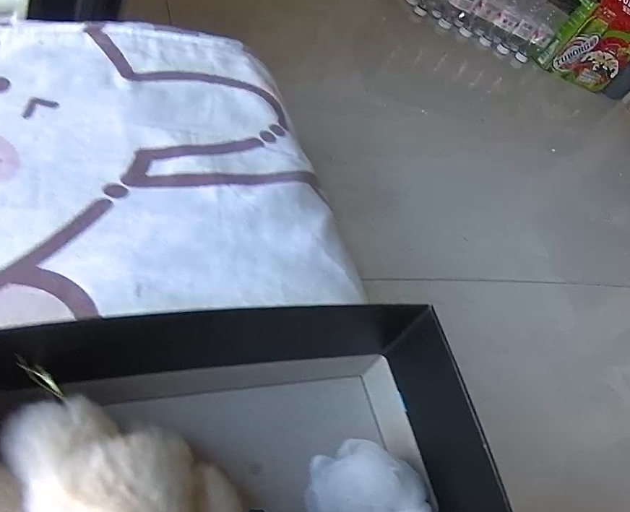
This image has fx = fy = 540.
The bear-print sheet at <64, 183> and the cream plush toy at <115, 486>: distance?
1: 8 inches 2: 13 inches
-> 1
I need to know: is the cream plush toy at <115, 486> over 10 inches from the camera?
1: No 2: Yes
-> 1
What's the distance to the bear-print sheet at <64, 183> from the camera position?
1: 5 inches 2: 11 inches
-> 2
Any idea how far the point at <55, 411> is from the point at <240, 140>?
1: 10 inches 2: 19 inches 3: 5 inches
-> 1
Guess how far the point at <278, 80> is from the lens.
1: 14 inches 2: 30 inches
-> 2
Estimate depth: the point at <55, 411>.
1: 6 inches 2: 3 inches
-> 1
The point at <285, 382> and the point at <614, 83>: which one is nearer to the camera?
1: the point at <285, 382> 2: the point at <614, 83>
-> 1
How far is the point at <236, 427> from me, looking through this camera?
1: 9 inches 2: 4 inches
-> 1
